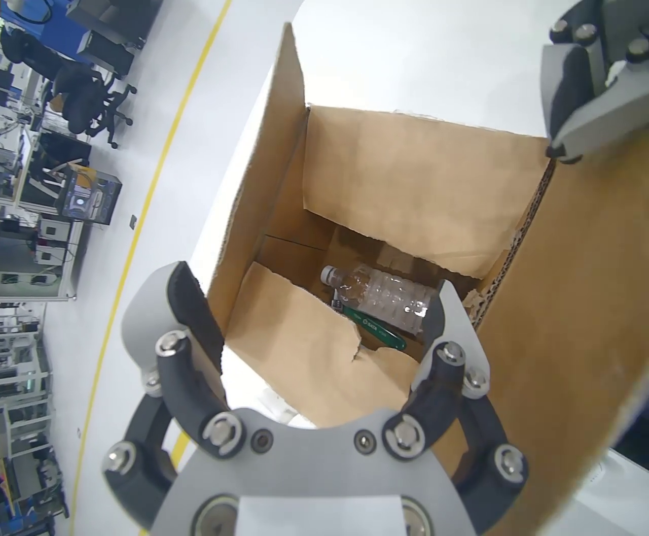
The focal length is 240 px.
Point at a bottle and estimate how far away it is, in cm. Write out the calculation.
Location: (395, 300)
Endpoints: (366, 313), (383, 272)
Apparent span = √((383 − 366)² + (313 − 272)²) = 44 px
True span ≈ 6.6 cm
Distance from the camera = focal length × true span / apparent span = 240 × 6.6 / 44 = 36.0 cm
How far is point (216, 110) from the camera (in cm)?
162.4
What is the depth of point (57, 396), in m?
3.024
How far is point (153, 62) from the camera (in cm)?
221.1
